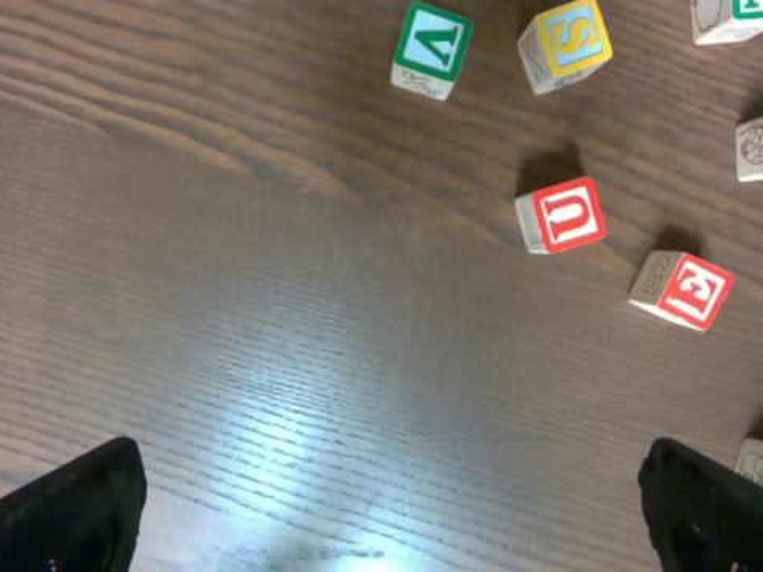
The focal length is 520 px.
side offset the cube at (563,40) (inches) = right: 3.2
the cube at (563,40) up/down from approach axis (gripper frame) (inches) = up: 2.8
